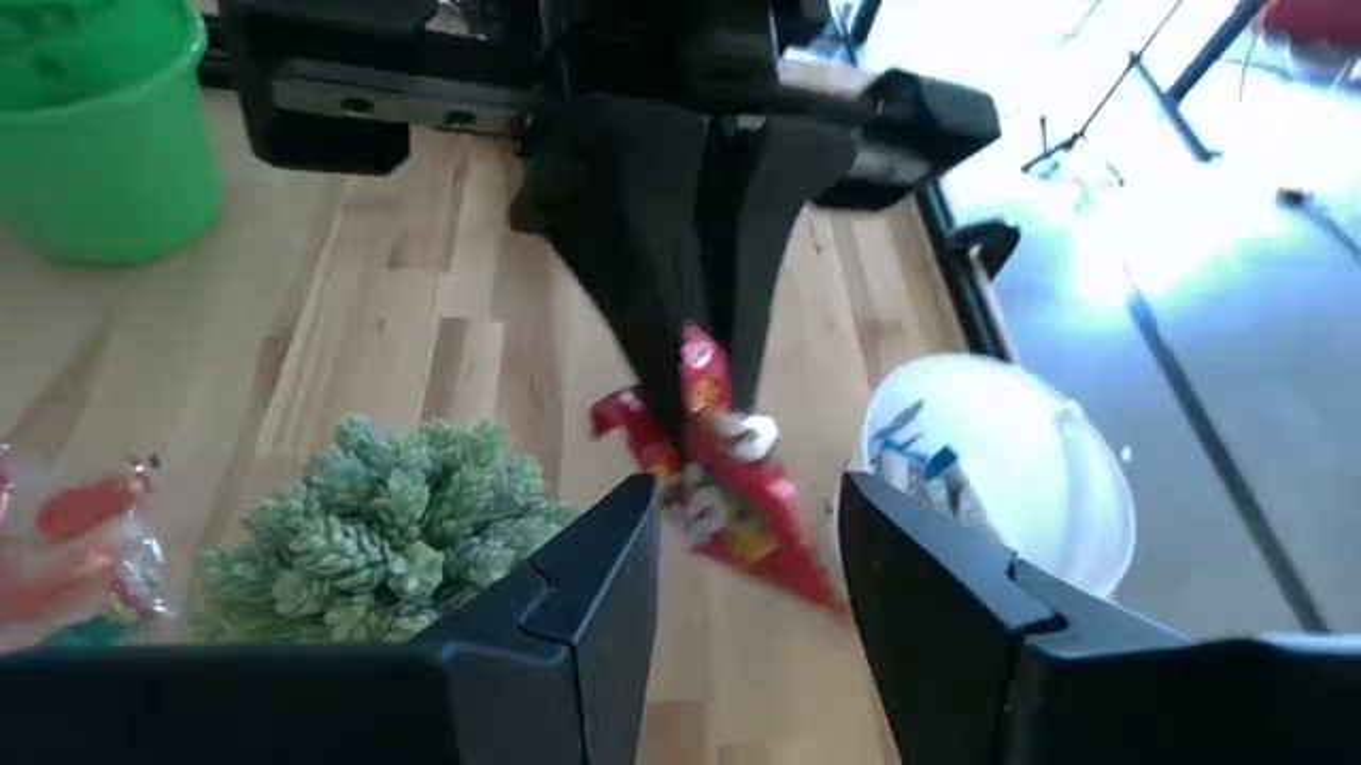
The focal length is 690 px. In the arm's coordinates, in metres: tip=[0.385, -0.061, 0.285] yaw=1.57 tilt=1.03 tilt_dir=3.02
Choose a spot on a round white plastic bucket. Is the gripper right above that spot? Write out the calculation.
Round white plastic bucket: pixel (1045, 479)
Spot straight below the gripper: below the picture
Offset right in the picture ≈ 0.238 m
Offset up in the picture ≈ 0.148 m
Picture right, in the arm's axes = (cos(yaw), sin(yaw)) = (cos(1.57), sin(1.57)) = (0.001, 1.000)
Picture up, in the arm's axes = (-sin(yaw), cos(yaw)) = (-1.000, 0.001)
Move = offset right × picture right + offset up × picture up = 0.238 × (0.001, 1.000) + 0.148 × (-1.000, 0.001) = (-0.148, 0.238) m
Target = tip + move = (0.385, -0.061) + (-0.148, 0.238) = (0.237, 0.177) m
Distance to move = √((-0.148)² + 0.238²) = 0.280 m
Lined up (within 0.02 m)? 0.280 ≥ 0.02, so no
